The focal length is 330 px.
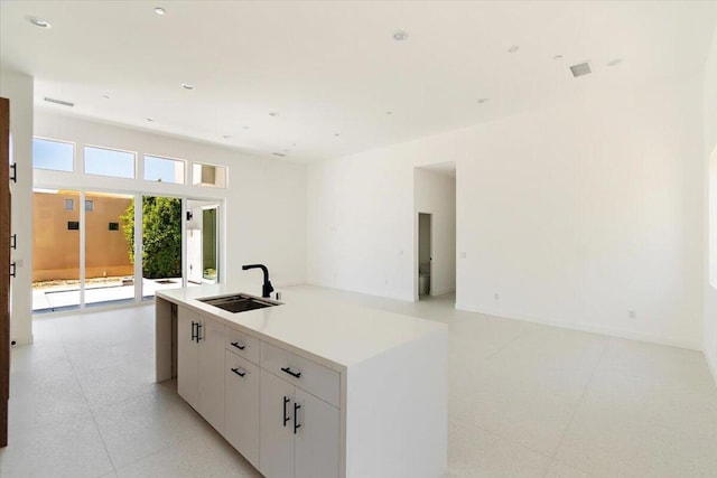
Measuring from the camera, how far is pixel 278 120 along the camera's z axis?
19.7 ft

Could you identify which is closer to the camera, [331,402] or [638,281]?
[331,402]

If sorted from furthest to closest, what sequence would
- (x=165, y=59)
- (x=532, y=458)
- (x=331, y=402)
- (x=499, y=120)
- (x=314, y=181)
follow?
1. (x=314, y=181)
2. (x=499, y=120)
3. (x=165, y=59)
4. (x=532, y=458)
5. (x=331, y=402)

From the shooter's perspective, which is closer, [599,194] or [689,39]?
[689,39]

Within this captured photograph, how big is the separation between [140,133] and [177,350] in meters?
5.60

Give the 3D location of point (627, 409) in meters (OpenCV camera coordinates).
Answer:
(2.22, 1.40, 2.72)

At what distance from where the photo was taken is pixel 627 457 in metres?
2.12

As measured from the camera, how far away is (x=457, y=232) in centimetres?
658

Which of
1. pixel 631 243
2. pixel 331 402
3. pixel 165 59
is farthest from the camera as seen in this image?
pixel 631 243

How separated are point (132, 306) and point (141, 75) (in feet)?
14.8

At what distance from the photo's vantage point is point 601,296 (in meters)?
4.88

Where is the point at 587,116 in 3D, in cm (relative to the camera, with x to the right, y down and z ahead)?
(346, -185, 499)

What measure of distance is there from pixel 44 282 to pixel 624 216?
965 cm

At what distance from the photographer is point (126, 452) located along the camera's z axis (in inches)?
84.9

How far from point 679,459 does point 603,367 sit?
162cm

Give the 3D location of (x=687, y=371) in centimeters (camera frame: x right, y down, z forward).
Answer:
(348, 140, 350)

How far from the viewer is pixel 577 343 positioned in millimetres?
4426

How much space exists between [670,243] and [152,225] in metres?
8.94

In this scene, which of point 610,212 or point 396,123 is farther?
point 396,123

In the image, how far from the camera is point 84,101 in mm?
5156

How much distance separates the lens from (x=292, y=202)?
9.45 m

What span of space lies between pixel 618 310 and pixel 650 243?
1.02m

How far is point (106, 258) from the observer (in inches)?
257
